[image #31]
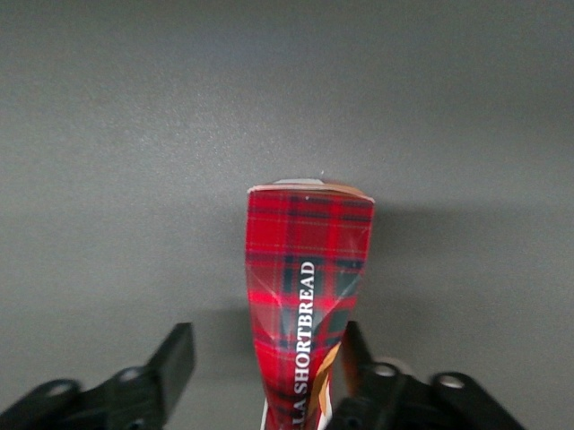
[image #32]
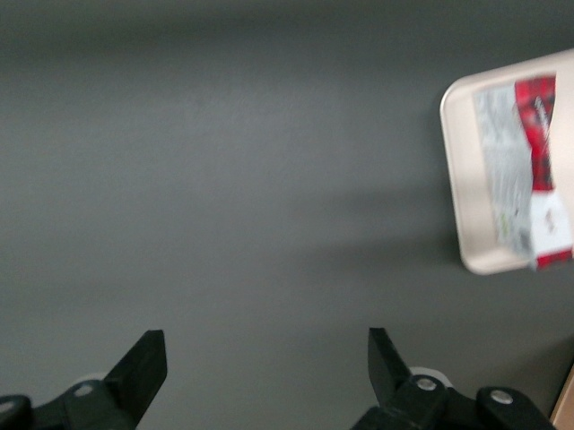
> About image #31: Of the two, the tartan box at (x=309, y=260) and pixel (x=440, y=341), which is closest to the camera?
the tartan box at (x=309, y=260)
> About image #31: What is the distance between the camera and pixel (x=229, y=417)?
23.1 centimetres
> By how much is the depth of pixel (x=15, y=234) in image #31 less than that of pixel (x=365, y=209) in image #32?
27.4 centimetres
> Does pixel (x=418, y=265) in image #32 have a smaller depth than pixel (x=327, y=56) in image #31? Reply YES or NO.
NO
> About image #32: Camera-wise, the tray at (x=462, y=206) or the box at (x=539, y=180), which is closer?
the box
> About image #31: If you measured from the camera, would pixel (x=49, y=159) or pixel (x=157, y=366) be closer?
pixel (x=157, y=366)
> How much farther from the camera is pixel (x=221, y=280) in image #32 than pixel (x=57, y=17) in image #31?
32.6 centimetres
